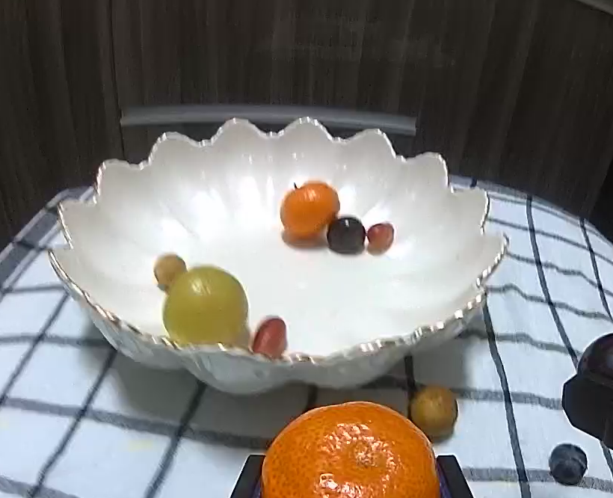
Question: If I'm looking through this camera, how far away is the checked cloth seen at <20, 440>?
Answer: around 20.3 cm

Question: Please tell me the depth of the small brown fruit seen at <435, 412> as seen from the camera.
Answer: around 20.9 cm

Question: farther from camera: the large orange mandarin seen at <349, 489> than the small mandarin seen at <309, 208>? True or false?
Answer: false

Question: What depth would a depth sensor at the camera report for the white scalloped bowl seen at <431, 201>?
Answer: around 34.4 cm

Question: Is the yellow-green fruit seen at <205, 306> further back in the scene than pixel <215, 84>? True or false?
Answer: false

